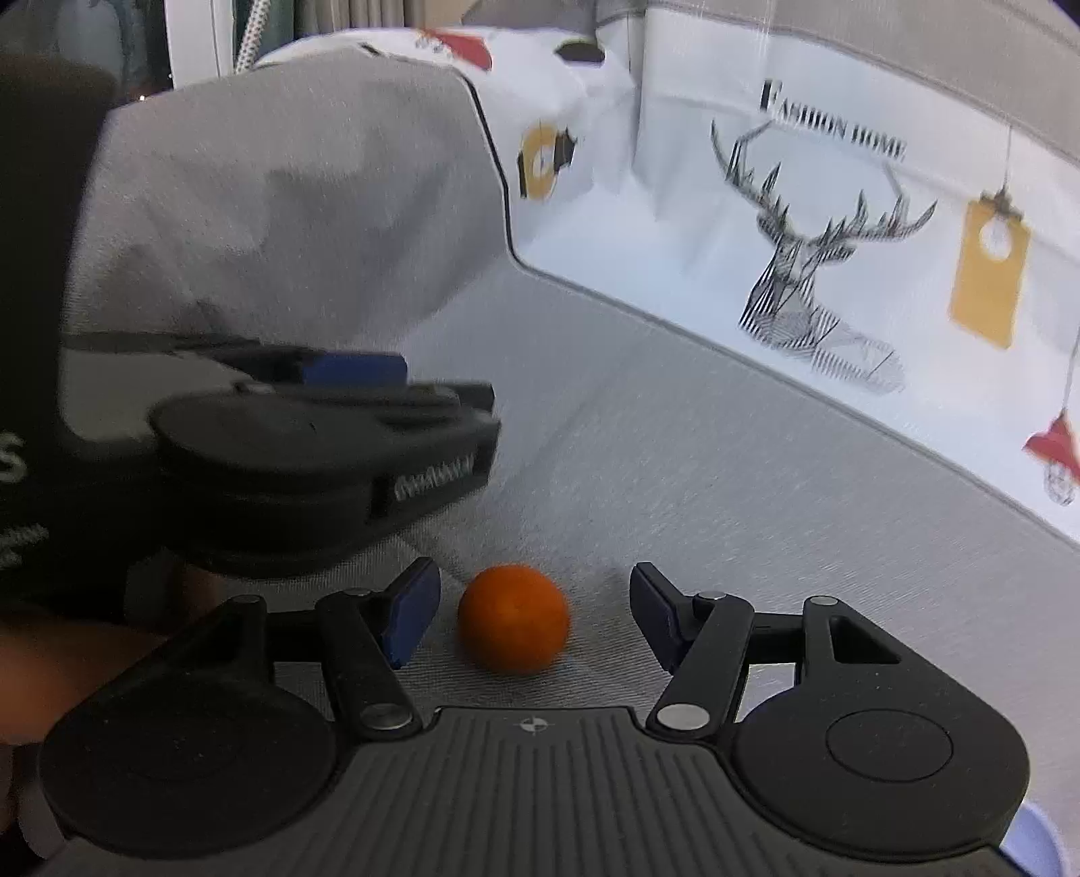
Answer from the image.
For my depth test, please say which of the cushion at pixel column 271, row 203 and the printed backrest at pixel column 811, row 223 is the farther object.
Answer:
the printed backrest
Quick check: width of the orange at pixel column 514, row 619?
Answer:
about 3.7 cm
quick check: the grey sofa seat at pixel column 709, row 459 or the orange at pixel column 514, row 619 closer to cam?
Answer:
the orange
